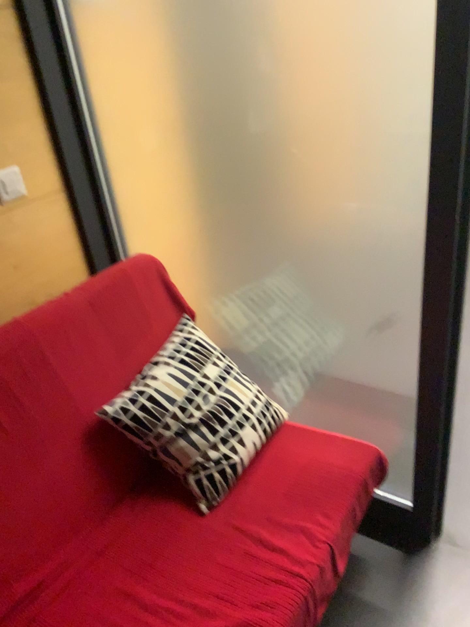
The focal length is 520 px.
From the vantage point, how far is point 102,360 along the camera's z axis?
1.45m

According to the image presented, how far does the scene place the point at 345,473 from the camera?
54.8 inches

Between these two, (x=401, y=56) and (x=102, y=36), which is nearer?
(x=401, y=56)

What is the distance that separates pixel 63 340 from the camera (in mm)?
1355

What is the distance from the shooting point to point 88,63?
155 centimetres

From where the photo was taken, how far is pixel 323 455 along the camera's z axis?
4.75ft

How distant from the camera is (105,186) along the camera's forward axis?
175cm

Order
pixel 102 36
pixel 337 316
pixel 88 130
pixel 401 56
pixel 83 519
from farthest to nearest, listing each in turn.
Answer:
1. pixel 337 316
2. pixel 88 130
3. pixel 102 36
4. pixel 83 519
5. pixel 401 56

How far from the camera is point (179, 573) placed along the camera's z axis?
1.19m

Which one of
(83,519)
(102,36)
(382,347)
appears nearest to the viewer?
(83,519)

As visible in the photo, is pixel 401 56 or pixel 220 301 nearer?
pixel 401 56

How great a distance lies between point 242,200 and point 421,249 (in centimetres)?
71

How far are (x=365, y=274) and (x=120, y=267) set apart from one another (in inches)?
30.7

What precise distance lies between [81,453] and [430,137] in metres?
1.12

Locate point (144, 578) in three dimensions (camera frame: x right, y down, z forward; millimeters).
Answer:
(-203, 617, 1192)

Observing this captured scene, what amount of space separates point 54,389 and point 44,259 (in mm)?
493

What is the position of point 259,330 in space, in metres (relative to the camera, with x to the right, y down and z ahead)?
(0.08, 0.08, 1.72)

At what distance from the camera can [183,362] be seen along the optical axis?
1509 mm

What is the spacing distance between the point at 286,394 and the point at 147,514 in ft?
2.01

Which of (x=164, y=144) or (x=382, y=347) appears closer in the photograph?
(x=164, y=144)

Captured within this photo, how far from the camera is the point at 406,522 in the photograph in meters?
1.59

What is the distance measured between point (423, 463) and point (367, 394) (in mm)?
260

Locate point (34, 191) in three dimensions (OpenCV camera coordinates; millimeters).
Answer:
(-593, -343, 1556)
